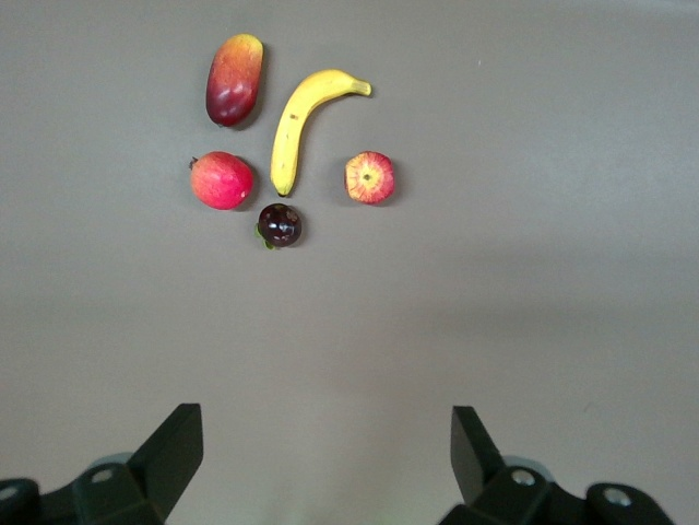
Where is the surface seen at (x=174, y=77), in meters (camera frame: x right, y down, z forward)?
(-0.254, -0.269, 0.596)

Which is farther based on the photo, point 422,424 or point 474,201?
point 422,424

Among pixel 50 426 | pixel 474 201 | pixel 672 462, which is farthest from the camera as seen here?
pixel 50 426

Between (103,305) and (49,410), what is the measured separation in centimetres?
20.8

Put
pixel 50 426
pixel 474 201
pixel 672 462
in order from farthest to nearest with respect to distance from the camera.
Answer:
pixel 50 426, pixel 672 462, pixel 474 201

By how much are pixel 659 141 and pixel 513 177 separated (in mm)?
199

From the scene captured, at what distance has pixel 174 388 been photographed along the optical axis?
67.0cm

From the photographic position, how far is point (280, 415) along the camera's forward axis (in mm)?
667

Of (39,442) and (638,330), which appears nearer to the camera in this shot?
(638,330)

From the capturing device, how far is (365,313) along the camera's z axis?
634mm

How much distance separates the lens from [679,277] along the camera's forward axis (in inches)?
23.56

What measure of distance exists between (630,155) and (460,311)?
1.037 feet

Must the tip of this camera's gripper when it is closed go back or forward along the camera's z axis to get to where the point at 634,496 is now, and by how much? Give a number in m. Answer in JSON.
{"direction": "back", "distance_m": 0.070}

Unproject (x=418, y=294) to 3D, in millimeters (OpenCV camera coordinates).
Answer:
(97, 41, 625)

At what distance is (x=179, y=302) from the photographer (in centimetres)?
64.7

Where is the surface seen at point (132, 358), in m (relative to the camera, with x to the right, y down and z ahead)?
(-0.349, 0.144, 0.666)

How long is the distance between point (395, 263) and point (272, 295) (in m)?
0.191

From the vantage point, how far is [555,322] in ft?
2.031

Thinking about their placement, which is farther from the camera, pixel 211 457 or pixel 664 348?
pixel 211 457

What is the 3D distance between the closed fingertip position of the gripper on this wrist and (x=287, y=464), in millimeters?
583

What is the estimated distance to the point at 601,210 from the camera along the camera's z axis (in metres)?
0.591

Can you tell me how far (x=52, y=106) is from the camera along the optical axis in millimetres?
610

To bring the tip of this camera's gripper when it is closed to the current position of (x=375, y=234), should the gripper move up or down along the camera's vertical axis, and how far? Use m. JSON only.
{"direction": "up", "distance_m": 0.109}

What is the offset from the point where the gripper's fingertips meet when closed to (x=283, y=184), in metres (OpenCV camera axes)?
(-0.085, -0.176, 0.417)

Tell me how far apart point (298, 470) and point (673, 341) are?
602 mm

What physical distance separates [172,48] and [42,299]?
431 mm

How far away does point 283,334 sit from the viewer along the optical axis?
0.646 meters
